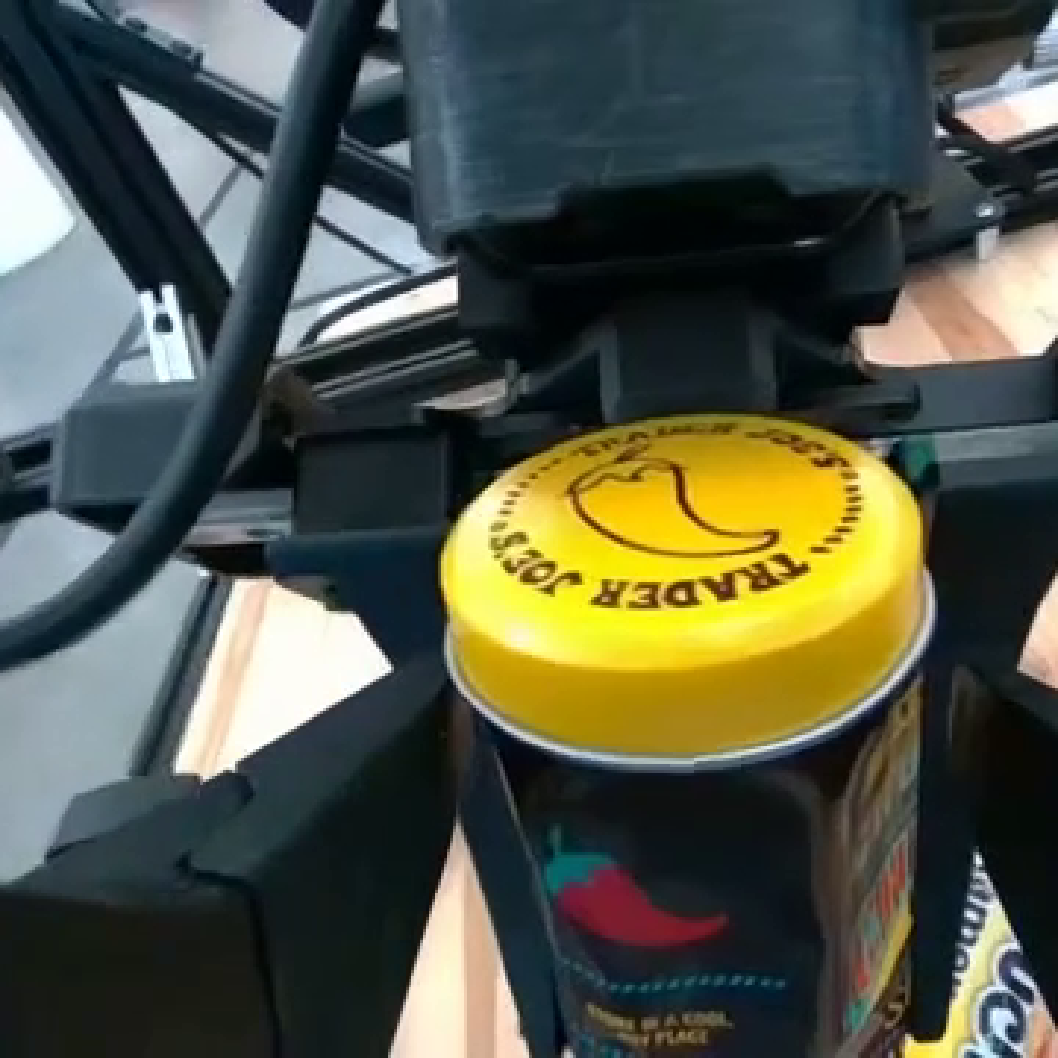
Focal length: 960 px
- grip width for the yellow lid: 4.3 centimetres
- the yellow lid distance to camera: 8.7 centimetres
